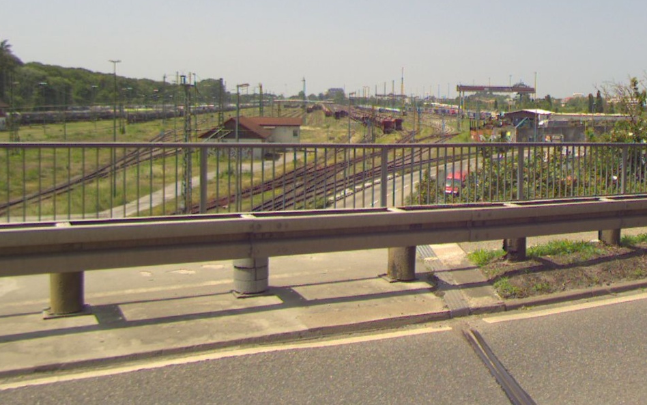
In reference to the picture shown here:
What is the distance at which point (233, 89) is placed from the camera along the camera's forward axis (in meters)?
44.7

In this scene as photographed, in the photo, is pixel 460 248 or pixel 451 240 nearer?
pixel 451 240

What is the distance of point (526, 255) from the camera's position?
267 inches

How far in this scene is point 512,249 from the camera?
21.7ft

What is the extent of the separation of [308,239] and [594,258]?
3140 millimetres

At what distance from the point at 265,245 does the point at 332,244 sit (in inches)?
21.4

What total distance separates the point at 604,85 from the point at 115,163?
50.8 feet

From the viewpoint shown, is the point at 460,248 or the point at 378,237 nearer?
the point at 378,237

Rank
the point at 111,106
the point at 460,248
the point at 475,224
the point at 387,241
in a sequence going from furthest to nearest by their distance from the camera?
the point at 111,106 → the point at 460,248 → the point at 475,224 → the point at 387,241

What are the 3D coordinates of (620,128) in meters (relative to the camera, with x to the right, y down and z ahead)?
(9.04, -2.11, 19.33)

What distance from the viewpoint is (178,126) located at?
175 feet

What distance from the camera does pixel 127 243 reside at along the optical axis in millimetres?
5062

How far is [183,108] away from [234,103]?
979cm

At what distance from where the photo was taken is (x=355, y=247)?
18.6 ft

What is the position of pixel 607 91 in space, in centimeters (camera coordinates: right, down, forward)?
(849, -313, 1894)

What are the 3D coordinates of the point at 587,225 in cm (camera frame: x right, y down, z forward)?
(271, 25, 665)

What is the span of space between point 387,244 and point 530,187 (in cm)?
722

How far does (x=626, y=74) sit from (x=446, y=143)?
13.0 metres

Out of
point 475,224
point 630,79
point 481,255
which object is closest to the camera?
point 475,224

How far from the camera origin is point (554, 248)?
7013 mm

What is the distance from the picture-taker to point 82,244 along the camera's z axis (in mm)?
4974

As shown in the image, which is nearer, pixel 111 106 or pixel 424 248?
pixel 424 248

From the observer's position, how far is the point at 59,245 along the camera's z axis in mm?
4886
